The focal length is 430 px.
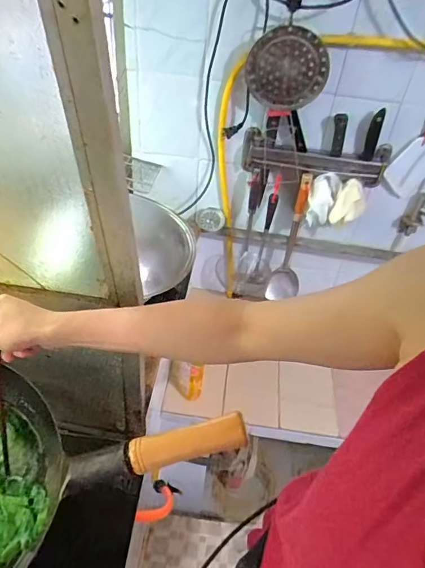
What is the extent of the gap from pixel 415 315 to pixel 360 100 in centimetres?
80.7

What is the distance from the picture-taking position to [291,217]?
3.650 ft

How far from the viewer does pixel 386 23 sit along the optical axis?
888 mm

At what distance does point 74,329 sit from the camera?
452mm

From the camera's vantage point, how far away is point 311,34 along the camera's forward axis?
84.4 cm

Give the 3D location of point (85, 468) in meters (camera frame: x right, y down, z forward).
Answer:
(-0.134, 0.195, 0.460)

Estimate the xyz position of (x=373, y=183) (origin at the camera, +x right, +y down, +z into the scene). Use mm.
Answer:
(388, -242, 1040)

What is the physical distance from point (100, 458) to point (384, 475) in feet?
1.05

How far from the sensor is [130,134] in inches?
42.00

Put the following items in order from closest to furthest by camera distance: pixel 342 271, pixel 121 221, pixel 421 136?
pixel 121 221 < pixel 421 136 < pixel 342 271

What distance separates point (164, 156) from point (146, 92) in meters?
0.15

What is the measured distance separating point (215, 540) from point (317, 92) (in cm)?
116.6

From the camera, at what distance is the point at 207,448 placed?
1.497 ft

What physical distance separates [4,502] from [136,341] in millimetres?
235

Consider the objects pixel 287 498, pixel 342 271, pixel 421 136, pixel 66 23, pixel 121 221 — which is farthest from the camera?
pixel 342 271

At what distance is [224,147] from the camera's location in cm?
104.3

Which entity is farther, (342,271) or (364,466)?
(342,271)

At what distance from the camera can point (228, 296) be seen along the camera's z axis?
52.65 inches

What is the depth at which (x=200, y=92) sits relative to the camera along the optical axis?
1.02 metres

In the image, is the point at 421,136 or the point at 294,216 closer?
the point at 421,136

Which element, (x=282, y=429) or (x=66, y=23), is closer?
(x=66, y=23)

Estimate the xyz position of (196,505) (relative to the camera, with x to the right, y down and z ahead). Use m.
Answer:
(-0.057, 0.818, 1.602)

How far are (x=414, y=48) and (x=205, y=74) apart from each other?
0.44 metres
